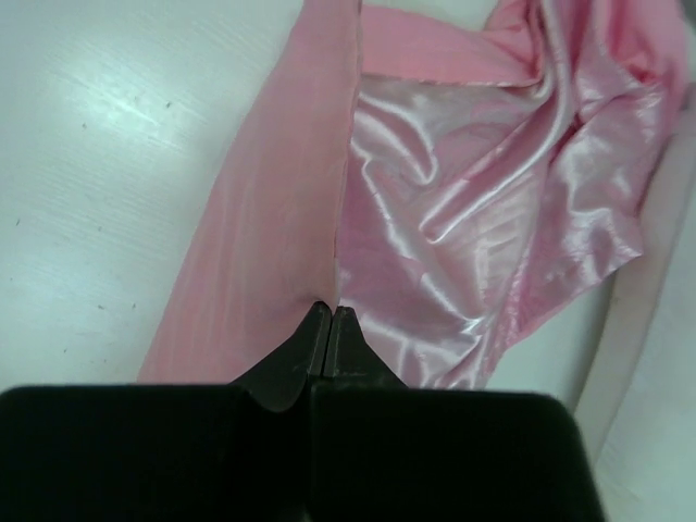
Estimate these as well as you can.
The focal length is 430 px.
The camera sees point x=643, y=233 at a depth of 45.1 cm.
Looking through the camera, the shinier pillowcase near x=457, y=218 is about 41.5 cm away.
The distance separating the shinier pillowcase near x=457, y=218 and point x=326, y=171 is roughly 13.8 cm.
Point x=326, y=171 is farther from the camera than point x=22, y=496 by 33.7 cm.
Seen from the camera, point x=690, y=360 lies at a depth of 41.9 cm.
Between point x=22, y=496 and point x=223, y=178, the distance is 35.9 cm.
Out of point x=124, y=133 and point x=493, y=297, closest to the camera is point x=124, y=133.
